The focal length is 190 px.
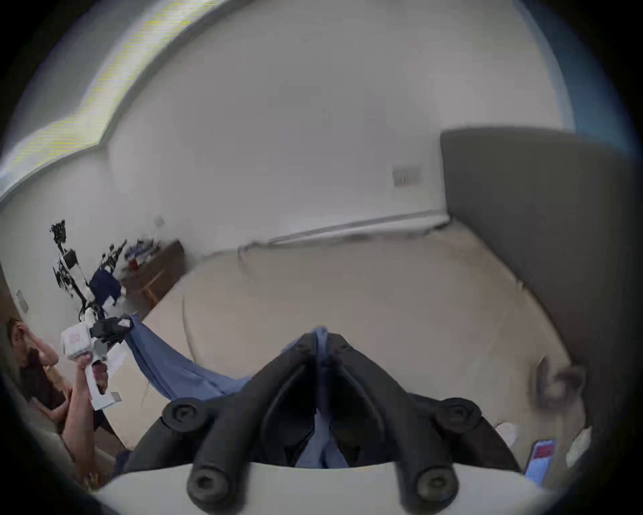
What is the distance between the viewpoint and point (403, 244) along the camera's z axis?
875 millimetres

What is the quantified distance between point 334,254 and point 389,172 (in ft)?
2.010

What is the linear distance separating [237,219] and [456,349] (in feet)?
4.865

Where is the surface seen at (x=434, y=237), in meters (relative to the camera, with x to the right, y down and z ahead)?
(0.569, -0.103, 0.848)

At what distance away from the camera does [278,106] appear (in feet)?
2.927

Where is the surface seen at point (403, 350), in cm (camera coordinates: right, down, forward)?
(21.5, 24.2, 43.0)

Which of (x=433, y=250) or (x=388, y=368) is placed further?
(x=433, y=250)

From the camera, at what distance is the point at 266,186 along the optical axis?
118.7 centimetres

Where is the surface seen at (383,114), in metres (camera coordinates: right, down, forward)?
(0.352, -0.816, 0.845)

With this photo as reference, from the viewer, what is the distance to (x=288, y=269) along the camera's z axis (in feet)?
3.177

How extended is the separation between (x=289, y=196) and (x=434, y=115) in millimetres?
1059

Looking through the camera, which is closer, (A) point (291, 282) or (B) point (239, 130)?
(A) point (291, 282)

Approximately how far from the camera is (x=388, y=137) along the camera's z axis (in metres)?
0.918

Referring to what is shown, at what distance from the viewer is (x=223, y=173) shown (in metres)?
1.164

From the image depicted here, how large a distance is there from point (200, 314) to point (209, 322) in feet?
0.374

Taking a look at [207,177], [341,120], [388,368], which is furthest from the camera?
[207,177]

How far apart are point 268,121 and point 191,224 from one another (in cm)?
110.4

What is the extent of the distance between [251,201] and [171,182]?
0.836 metres

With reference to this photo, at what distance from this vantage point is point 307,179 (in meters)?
1.128

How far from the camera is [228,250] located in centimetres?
151.2

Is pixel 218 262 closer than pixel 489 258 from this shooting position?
No

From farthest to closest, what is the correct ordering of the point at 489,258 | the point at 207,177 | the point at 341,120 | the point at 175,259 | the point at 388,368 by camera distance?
the point at 175,259, the point at 207,177, the point at 341,120, the point at 489,258, the point at 388,368

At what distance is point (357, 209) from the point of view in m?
1.188
